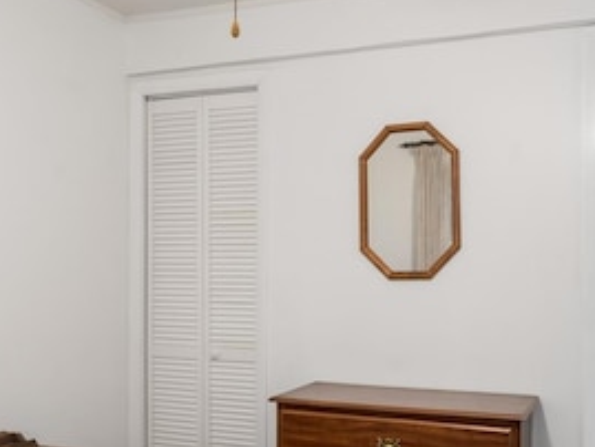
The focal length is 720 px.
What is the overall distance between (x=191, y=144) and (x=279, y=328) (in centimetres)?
96

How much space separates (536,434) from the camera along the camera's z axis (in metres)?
2.66

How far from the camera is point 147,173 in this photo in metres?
3.52

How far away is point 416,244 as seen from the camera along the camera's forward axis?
117 inches

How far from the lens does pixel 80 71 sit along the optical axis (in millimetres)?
3257

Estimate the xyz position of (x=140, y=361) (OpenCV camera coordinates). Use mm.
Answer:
(-741, 662, 3433)

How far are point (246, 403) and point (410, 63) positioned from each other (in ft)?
5.40

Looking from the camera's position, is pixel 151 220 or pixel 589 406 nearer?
pixel 589 406

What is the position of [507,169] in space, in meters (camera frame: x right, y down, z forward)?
(0.83, -0.21, 2.83)

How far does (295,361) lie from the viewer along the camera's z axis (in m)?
3.14

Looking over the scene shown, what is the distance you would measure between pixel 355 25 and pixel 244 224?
0.98 meters

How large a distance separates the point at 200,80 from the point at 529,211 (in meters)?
1.60

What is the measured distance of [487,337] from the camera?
2.80m

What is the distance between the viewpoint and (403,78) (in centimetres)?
303

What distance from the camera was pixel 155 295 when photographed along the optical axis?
348cm

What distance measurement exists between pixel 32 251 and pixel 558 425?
2.15m

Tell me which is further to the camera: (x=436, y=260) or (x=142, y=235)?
(x=142, y=235)

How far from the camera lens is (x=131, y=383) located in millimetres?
3428

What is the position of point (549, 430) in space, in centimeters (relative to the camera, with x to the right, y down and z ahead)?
(96, 79, 265)

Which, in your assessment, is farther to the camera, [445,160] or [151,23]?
[151,23]

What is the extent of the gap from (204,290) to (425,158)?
46.8 inches
